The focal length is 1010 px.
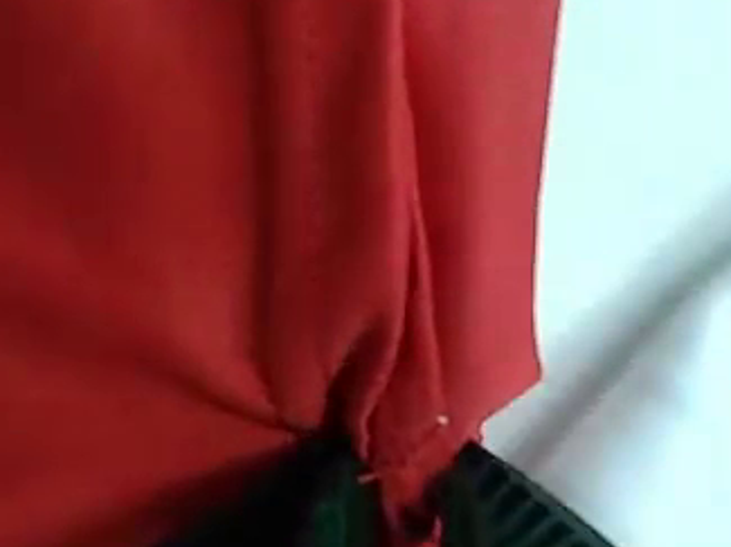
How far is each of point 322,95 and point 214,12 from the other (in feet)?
0.05

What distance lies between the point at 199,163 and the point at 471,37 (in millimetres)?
37

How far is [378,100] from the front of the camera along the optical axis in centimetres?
12.3

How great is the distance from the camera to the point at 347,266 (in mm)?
127

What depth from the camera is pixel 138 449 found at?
132 mm

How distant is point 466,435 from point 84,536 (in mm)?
51

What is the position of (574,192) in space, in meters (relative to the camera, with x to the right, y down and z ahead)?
(0.031, -0.012, 0.150)

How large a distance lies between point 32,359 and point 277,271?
0.103 feet

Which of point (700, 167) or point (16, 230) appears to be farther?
point (700, 167)

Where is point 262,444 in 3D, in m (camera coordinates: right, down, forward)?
(-0.014, 0.023, 0.134)

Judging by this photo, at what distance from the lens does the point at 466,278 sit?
133 mm

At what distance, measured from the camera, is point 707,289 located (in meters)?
0.15

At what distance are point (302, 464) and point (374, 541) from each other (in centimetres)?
1.5

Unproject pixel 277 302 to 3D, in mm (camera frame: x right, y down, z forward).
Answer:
(-11, 4, 129)

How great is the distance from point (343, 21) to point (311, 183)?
19mm

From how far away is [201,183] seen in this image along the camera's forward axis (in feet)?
0.41

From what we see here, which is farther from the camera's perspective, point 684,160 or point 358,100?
point 684,160

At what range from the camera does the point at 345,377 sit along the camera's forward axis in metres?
0.13

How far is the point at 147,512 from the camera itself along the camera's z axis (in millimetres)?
133

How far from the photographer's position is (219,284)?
0.13 metres
